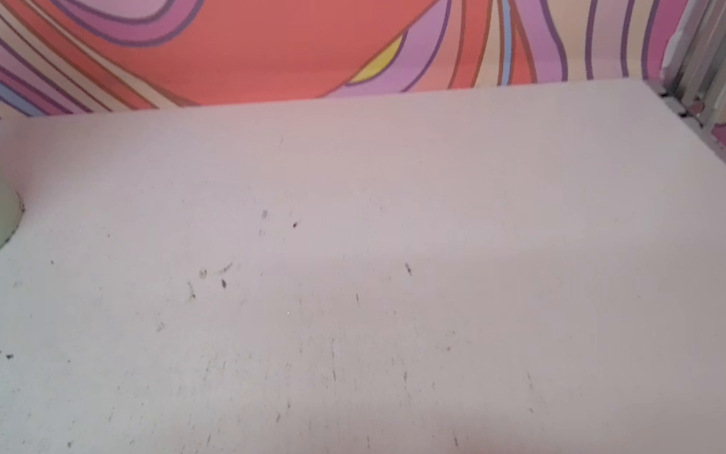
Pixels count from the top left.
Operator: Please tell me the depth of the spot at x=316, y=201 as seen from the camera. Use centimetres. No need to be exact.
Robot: It's roughly 30 centimetres from the lens.
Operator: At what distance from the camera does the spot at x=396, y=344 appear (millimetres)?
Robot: Depth: 222 millimetres.
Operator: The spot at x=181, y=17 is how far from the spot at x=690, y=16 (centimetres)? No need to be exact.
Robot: 40 centimetres
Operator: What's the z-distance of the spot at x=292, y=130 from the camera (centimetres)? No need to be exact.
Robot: Estimated at 36 centimetres.
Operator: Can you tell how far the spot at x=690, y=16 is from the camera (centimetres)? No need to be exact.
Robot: Roughly 42 centimetres.
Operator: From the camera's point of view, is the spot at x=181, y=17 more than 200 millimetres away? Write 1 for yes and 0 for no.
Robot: 1
